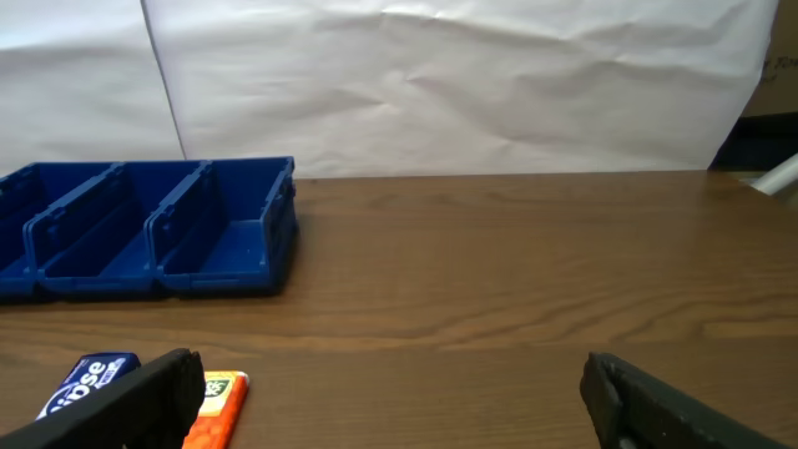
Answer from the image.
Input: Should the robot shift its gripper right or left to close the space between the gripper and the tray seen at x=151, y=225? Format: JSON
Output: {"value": "left"}
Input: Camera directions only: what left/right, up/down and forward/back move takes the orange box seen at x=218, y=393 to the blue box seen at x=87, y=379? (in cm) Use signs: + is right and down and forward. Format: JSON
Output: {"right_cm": -7.6, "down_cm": -1.4, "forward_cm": -1.5}
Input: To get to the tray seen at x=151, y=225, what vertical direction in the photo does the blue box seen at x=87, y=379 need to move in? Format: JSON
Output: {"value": "up"}
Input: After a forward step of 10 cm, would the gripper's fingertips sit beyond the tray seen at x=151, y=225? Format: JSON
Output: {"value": false}
